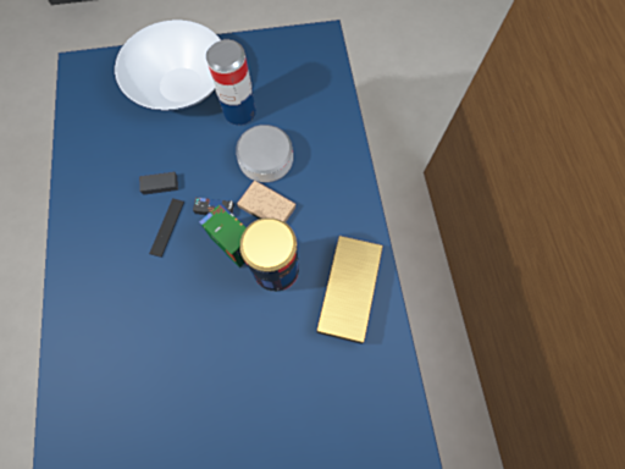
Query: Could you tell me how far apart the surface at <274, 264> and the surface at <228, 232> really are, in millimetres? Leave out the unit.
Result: 102
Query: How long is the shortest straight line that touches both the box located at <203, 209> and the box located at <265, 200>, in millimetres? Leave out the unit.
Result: 7
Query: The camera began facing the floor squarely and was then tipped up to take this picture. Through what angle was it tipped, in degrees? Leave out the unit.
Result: 20
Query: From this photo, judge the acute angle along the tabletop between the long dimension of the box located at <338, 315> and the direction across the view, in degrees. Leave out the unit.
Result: 76
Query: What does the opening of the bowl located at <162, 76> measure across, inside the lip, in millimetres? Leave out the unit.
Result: 171
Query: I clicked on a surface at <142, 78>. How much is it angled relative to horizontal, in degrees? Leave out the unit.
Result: 41
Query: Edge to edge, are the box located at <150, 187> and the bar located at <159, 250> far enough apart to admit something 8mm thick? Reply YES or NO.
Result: YES.
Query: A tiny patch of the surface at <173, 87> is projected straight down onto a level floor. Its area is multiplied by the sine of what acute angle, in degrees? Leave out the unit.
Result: 90
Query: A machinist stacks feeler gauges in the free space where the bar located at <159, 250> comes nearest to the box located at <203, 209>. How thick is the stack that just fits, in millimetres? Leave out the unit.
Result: 20
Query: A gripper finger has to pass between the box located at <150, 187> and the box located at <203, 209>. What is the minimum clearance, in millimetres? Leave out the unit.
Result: 37
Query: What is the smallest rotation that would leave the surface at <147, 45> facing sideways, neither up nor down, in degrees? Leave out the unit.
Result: 42
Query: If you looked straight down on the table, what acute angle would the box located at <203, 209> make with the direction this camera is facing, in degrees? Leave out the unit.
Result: 84
